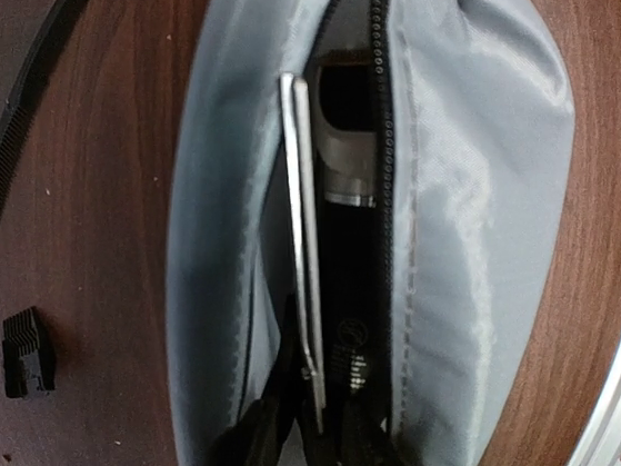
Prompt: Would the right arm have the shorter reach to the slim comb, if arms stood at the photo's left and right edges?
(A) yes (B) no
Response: B

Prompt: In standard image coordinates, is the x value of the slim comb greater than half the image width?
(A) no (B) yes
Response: A

